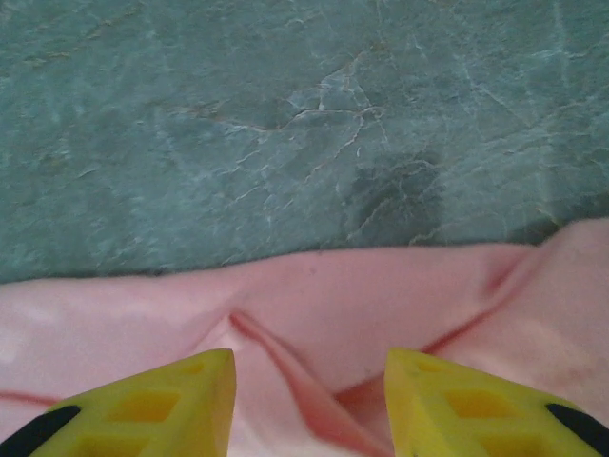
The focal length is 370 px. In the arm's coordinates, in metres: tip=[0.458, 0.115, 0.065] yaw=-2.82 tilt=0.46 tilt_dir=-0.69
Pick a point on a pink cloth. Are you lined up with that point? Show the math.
Pink cloth: at (309, 323)
Going straight down, the gripper lands at: (337, 318)
Error right in the picture ≈ -0.010 m
Error up in the picture ≈ -0.003 m
Picture right, in the arm's axes = (cos(yaw), sin(yaw)) = (cos(-2.82), sin(-2.82)) = (-0.949, -0.316)
Picture up, in the arm's axes = (-sin(yaw), cos(yaw)) = (0.316, -0.949)
Move = error right × picture right + error up × picture up = -0.010 × (-0.949, -0.316) + (-0.003) × (0.316, -0.949) = (0.009, 0.006) m
Goal = tip + move = (0.458, 0.115) + (0.009, 0.006) = (0.467, 0.121) m
Distance to move = √(0.009² + 0.006²) = 0.011 m
Lined up (within 0.02 m)? 0.011 < 0.02, so yes
